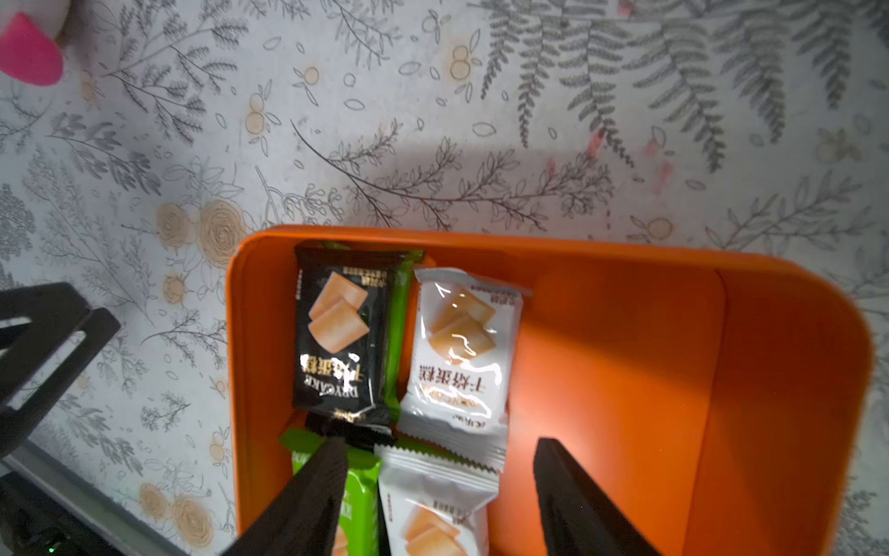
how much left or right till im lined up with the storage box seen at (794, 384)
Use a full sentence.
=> The off-center distance of the storage box seen at (794, 384) from the gripper centerline is 96 millimeters to the right.
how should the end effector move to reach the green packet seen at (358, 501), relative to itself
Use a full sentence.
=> Expressed in the hand's own frame, the displacement to the green packet seen at (358, 501) is 37 millimeters to the left, 56 millimeters down and 19 millimeters forward.
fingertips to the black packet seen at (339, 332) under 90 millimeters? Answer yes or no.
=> Yes.
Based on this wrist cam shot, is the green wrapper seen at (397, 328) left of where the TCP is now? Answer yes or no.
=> Yes.
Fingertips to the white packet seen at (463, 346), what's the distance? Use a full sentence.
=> The separation between the fingertips and the white packet seen at (463, 346) measures 45 millimeters.
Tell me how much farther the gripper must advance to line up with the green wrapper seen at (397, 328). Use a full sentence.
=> The axial distance from the jaws to the green wrapper seen at (397, 328) is 57 millimeters.
